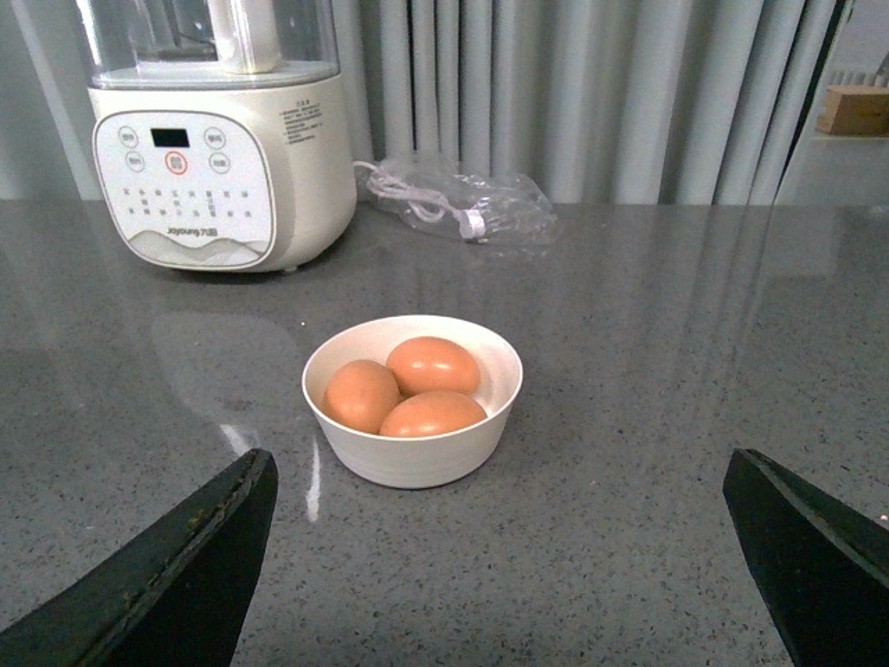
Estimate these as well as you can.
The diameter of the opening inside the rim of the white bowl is 11.0 cm.
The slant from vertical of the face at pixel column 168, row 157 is 0 degrees.
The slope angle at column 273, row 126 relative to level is 80 degrees.
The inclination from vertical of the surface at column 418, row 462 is 15 degrees.
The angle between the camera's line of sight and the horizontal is 30 degrees.
